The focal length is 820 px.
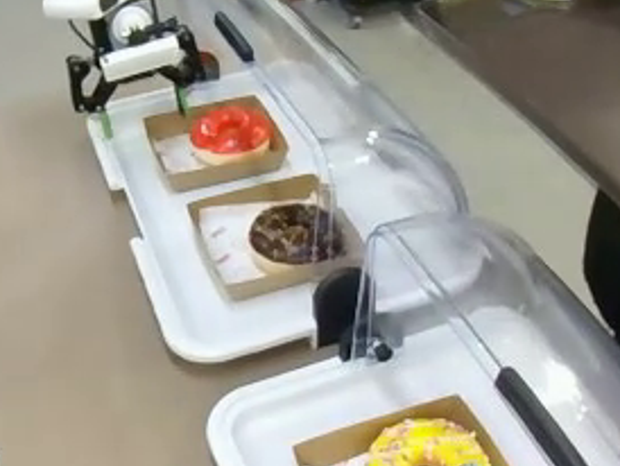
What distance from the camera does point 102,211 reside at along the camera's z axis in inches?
34.20

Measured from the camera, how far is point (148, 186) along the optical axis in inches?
34.26

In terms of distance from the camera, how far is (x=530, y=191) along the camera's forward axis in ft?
7.64

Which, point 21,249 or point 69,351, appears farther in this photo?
point 21,249

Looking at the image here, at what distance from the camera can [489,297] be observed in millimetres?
724

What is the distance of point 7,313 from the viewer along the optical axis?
754 millimetres

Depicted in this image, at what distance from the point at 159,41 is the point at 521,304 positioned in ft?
1.38

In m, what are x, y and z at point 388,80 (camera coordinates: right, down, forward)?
(0.278, -0.531, 2.827)

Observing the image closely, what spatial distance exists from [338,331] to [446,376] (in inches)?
3.96

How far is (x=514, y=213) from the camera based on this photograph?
7.392ft

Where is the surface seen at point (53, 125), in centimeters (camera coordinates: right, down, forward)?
(-32.7, -14.1, 101.5)

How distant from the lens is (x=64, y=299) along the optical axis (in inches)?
30.18

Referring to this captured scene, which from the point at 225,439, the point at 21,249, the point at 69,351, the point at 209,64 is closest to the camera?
the point at 225,439

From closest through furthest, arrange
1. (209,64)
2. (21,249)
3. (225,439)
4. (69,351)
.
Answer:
(225,439)
(69,351)
(21,249)
(209,64)

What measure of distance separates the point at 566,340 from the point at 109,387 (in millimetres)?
402

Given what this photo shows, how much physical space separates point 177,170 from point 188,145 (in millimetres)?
50

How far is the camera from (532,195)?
2.31 metres

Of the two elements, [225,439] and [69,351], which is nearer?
[225,439]

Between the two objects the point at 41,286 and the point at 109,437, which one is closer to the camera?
the point at 109,437

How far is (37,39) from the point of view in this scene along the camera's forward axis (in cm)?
312.5

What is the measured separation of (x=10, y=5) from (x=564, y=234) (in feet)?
8.56

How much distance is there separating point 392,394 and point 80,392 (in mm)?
266

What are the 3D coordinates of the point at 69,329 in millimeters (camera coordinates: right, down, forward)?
(-223, 89, 735)
